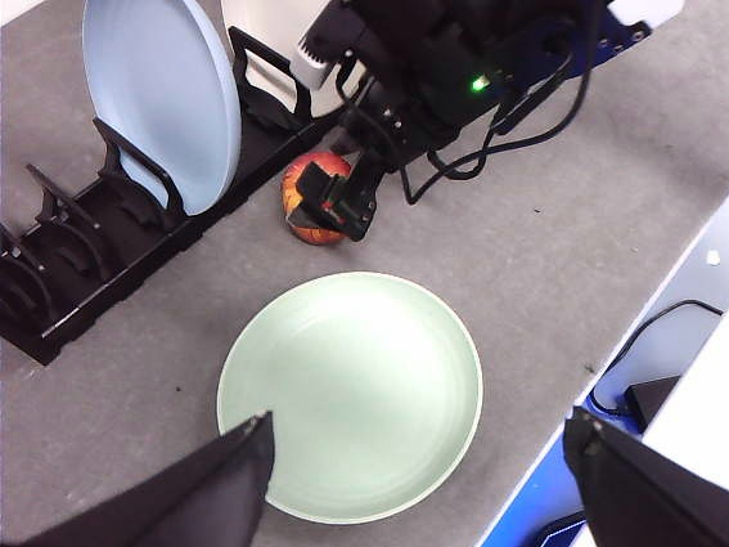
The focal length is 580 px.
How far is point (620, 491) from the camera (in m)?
0.104
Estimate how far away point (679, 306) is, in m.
1.324
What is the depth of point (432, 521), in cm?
42.0
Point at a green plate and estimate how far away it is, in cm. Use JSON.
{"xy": [350, 395], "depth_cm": 46.5}
